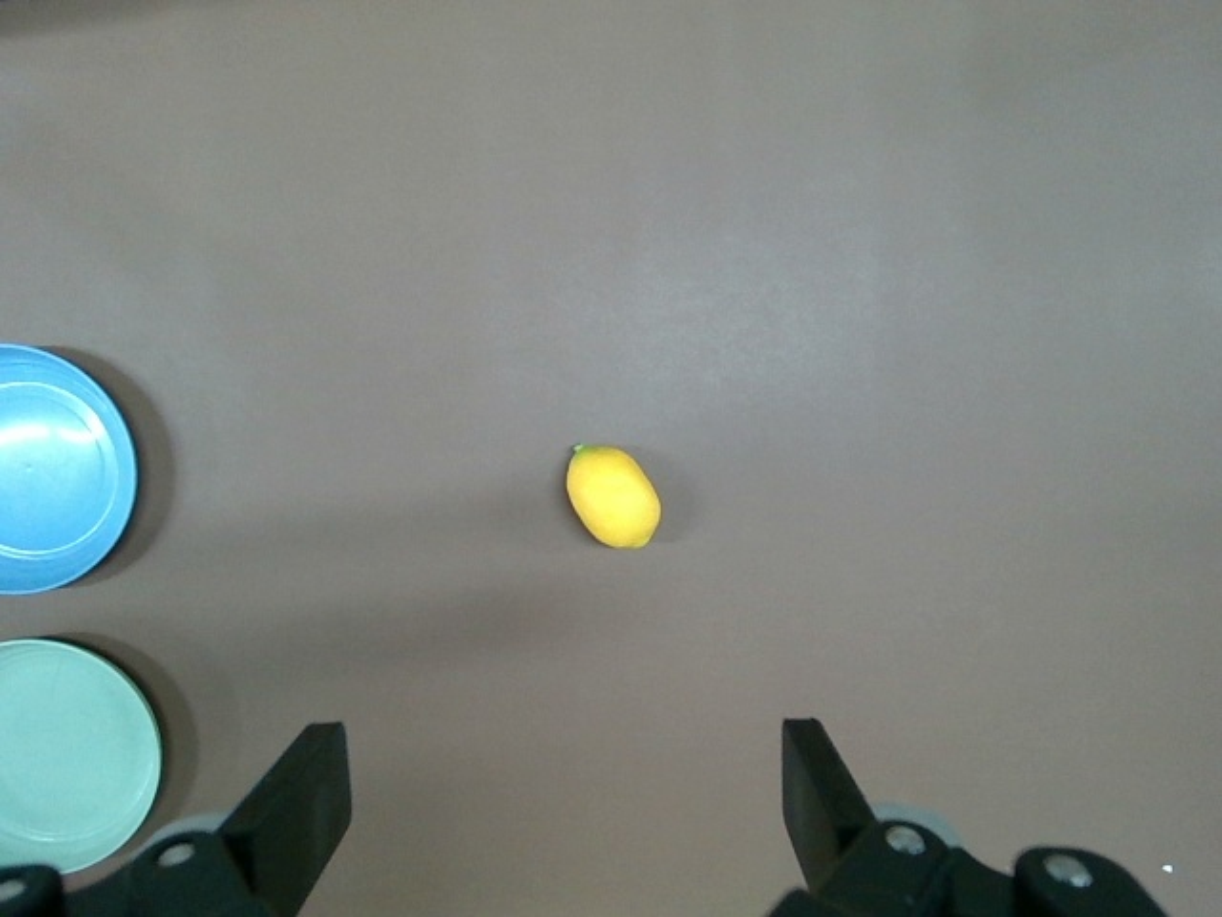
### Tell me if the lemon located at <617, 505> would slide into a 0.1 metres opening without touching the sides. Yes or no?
Yes

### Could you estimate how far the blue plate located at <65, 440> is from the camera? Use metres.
0.590

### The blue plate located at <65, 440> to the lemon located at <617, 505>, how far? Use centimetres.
44.8

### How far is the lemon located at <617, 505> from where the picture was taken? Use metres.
0.567

